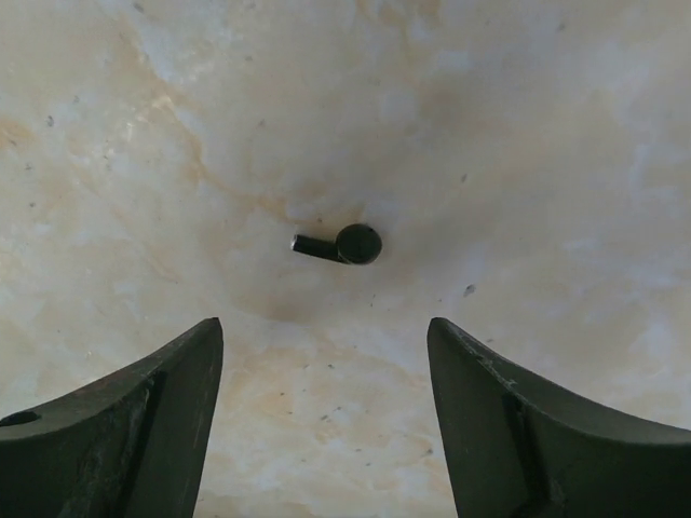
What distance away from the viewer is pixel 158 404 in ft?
0.298

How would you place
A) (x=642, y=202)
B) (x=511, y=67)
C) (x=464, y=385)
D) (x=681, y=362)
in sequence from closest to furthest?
(x=464, y=385)
(x=511, y=67)
(x=642, y=202)
(x=681, y=362)

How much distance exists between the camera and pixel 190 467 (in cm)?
11.3

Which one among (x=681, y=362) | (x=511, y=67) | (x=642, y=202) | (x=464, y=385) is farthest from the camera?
(x=681, y=362)

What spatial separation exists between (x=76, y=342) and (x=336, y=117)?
0.135 m

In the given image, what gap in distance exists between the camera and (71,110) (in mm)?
148

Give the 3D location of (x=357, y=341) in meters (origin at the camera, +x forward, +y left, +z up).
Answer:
(0.188, -0.005, -0.033)

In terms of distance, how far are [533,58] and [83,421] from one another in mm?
155

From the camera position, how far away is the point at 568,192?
16.7 cm

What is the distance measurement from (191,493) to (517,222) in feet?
0.446

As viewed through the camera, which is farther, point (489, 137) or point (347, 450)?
point (347, 450)

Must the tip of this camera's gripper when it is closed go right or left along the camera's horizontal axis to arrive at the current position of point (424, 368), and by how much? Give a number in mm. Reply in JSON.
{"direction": "right", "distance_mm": 39}

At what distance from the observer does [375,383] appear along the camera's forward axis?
0.647 feet

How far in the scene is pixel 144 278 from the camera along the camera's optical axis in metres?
0.173

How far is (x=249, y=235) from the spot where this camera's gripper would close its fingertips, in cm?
4.6

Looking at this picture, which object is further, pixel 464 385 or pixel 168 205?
pixel 168 205

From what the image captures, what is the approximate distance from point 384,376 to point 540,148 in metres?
0.106

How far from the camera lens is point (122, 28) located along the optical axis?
0.140 meters

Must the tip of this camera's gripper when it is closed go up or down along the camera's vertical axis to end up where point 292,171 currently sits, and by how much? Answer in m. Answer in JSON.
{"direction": "up", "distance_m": 0.052}

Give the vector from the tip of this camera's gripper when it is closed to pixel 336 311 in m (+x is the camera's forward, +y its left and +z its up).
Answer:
(0.034, -0.003, 0.001)

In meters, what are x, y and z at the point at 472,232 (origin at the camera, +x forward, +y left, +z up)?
(0.172, -0.046, 0.010)

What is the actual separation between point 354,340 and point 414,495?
9.5 cm

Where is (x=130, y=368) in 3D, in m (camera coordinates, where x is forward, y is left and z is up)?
(0.097, 0.046, -0.023)

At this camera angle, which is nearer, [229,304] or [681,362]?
[229,304]

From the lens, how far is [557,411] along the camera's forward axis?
7.7 cm

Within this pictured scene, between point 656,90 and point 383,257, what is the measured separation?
0.348ft

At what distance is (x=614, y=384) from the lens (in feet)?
0.666
